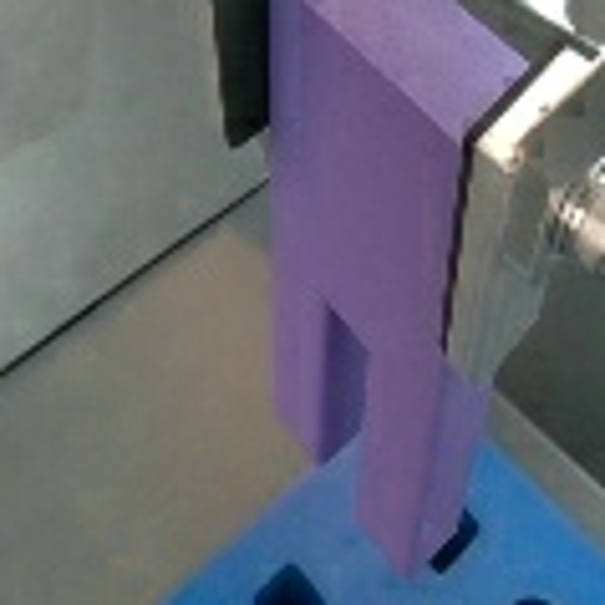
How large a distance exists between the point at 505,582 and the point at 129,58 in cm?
34.3

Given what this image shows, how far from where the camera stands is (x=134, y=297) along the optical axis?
49.6cm

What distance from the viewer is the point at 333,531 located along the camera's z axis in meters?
0.343

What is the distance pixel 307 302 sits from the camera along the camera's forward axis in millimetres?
178

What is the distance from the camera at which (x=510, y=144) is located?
0.109 meters

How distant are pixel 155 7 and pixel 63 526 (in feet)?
0.871

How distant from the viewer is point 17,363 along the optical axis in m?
0.468

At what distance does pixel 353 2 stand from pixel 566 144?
4.4 centimetres

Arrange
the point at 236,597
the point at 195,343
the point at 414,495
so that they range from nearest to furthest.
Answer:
the point at 414,495, the point at 236,597, the point at 195,343

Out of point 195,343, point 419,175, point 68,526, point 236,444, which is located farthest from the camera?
point 195,343

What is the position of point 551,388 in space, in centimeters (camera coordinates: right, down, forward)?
(13.5, 3.5, 42.6)

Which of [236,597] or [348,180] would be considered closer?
[348,180]

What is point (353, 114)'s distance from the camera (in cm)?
13.9

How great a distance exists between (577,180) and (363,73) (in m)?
0.038

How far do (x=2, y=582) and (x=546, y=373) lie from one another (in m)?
0.292

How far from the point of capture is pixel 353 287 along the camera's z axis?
0.524 ft

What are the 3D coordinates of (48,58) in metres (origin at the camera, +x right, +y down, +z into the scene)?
(-0.155, -0.112, 0.495)

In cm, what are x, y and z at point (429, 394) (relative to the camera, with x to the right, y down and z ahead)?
(2.4, 1.3, 15.1)

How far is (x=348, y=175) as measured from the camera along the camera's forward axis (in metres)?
0.147

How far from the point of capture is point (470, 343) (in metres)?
0.130

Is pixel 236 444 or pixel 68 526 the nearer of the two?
pixel 68 526

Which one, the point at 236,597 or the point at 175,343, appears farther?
the point at 175,343

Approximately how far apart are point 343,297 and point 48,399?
0.329 meters
